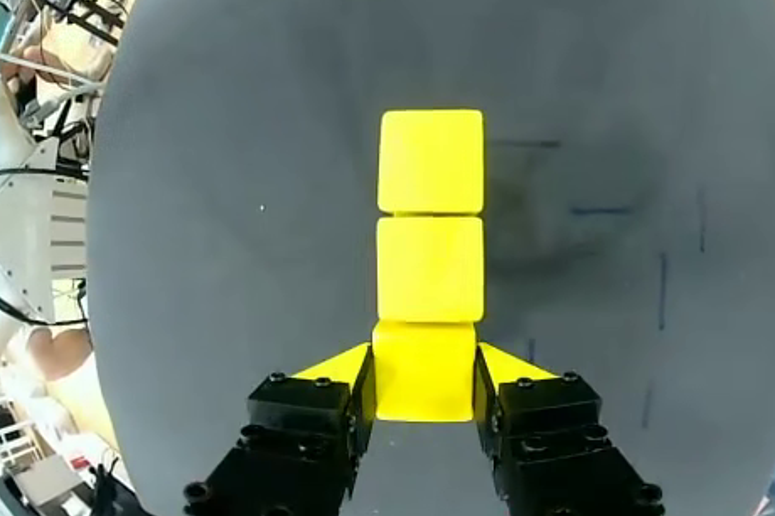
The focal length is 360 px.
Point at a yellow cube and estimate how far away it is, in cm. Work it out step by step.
Position in the image: (432, 147)
Edges: (379, 161), (482, 161)
Span in the image = 482 − 379 = 103 px
True span ≈ 3.0 cm
Distance from the camera = focal length × true span / span in the image = 360 × 3.0 / 103 = 10.5 cm
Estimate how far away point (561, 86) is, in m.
0.187
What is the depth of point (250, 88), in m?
0.202
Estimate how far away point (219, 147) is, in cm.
20.1
